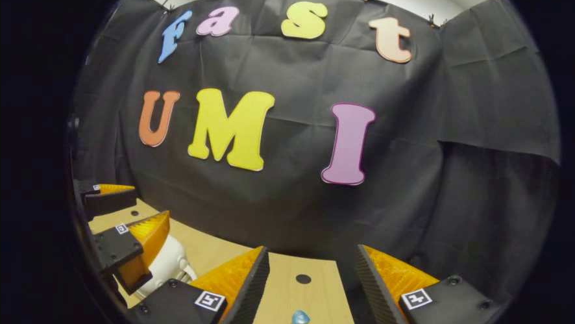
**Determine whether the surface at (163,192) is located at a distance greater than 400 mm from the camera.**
yes

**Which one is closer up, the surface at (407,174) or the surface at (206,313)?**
the surface at (206,313)

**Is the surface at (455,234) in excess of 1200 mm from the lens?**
no

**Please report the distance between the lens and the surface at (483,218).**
approximately 454 mm

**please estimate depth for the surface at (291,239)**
approximately 753 mm

